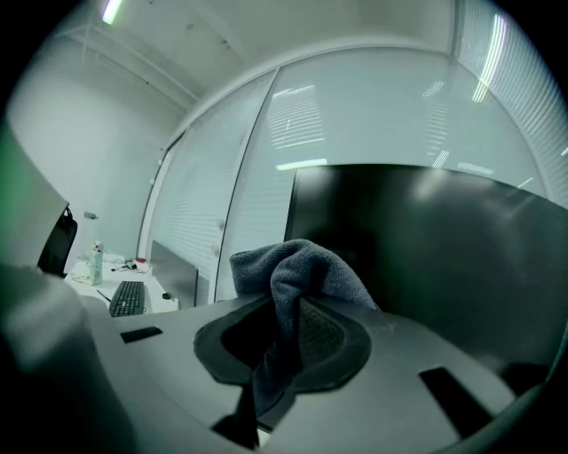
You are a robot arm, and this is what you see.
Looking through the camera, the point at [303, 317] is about 8.1 cm away.
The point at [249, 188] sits 45.6 cm from the camera.
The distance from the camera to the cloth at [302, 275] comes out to 8.6 cm.
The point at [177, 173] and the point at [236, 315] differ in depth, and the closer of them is the point at [236, 315].
